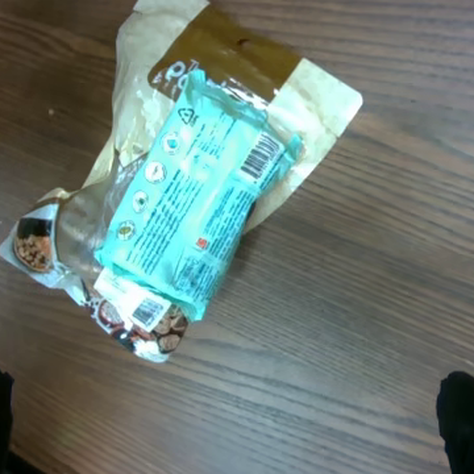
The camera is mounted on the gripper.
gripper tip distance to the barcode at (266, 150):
0.166 meters
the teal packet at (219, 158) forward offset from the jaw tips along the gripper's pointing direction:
0.163 meters
